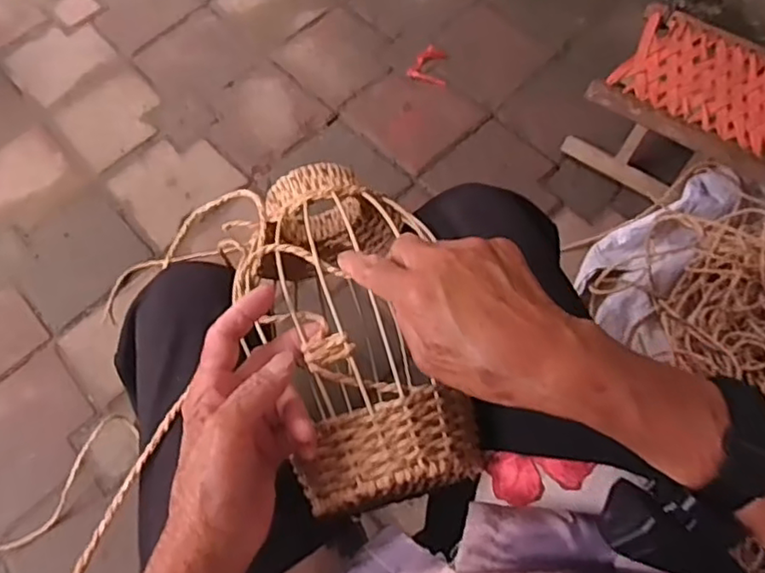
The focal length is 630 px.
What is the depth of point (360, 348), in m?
0.409
